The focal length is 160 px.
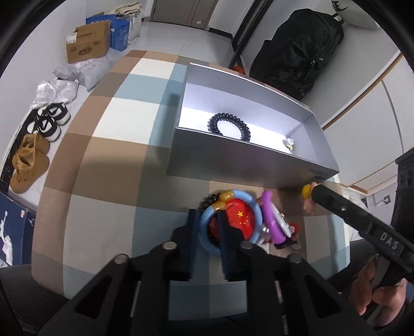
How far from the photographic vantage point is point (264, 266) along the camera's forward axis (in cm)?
6.1

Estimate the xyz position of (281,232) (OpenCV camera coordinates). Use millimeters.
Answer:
(61, 46, 113)

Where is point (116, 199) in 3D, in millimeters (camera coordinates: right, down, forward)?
(-75, 19, 118)

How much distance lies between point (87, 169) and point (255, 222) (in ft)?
0.517

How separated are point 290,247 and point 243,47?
45.99 inches

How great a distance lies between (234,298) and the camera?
4.37 inches

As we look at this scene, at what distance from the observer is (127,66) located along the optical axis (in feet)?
0.625

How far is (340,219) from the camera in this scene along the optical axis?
20.2 centimetres

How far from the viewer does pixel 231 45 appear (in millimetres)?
1510

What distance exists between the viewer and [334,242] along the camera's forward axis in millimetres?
176

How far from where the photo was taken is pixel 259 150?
10.8 centimetres

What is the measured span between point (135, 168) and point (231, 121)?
0.431 feet

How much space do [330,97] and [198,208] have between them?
533 mm

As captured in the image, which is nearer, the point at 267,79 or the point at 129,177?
the point at 129,177

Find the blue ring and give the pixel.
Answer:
(230,222)

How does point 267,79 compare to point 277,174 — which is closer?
point 277,174

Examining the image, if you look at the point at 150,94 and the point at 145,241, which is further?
the point at 150,94

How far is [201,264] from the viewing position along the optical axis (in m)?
0.118
